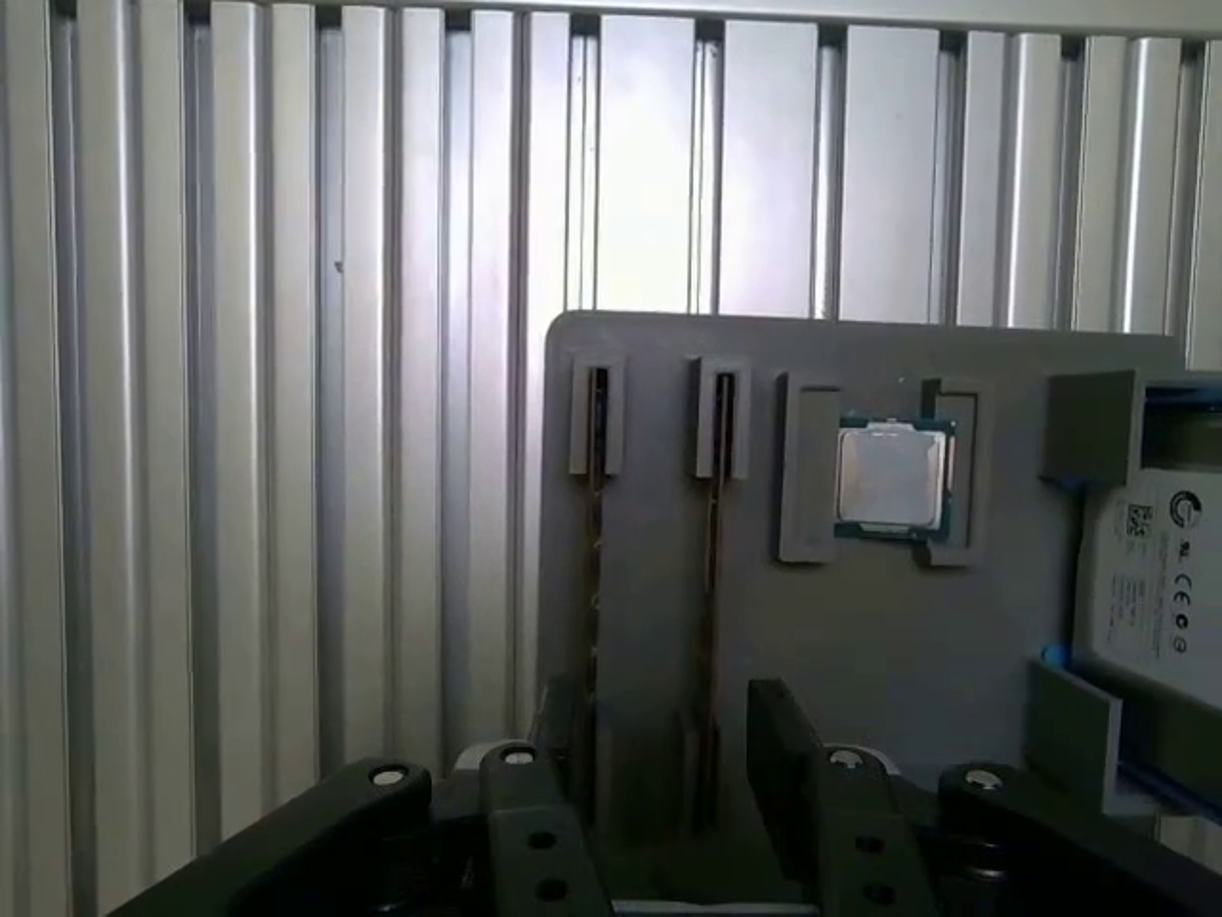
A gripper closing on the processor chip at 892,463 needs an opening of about 3.2 centimeters.
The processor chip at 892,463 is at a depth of 22.9 centimeters.
